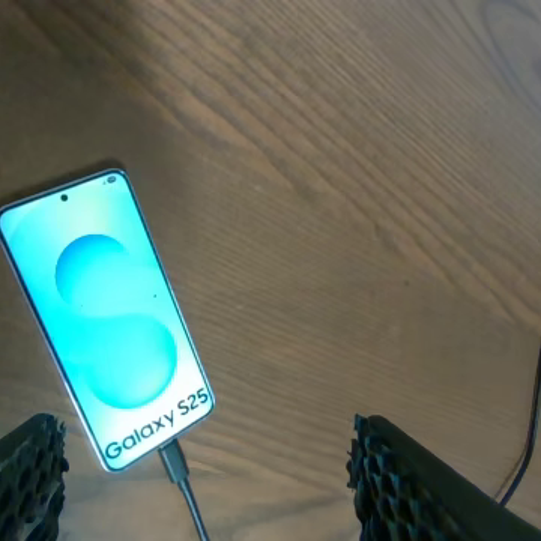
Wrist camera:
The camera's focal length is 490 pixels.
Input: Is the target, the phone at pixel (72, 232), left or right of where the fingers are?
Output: left
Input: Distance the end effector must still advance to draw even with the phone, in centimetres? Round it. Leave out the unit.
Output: 15
